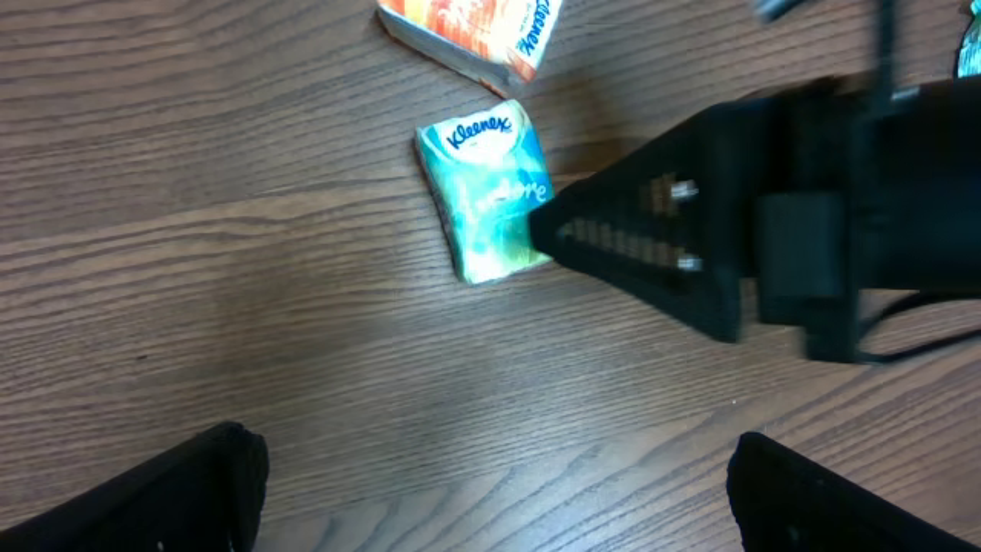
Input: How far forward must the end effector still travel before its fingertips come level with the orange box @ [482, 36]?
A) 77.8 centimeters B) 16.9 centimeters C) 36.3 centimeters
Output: B
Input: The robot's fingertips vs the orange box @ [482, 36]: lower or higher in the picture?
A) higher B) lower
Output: B
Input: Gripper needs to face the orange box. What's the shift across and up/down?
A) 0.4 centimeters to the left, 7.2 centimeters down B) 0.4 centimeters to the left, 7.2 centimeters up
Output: B
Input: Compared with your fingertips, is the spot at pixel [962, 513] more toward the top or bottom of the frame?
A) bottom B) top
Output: A
